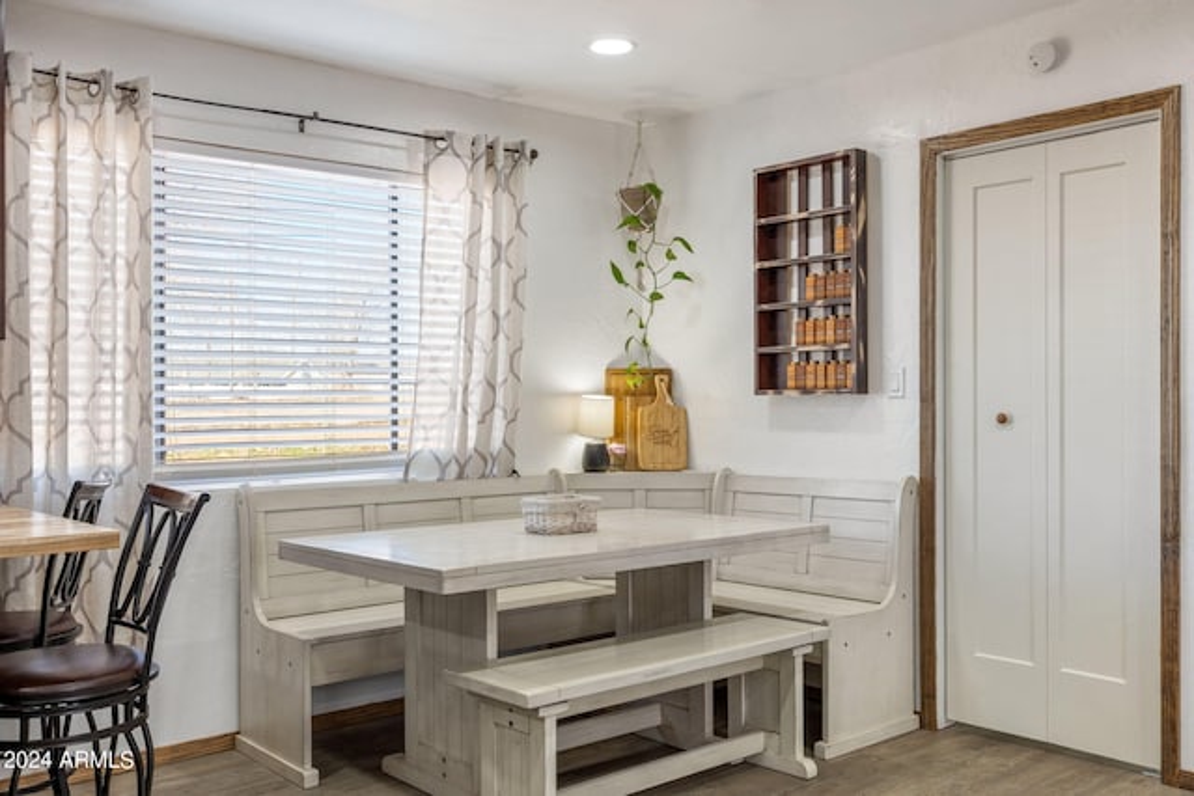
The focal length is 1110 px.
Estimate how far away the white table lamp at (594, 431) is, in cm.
498.8
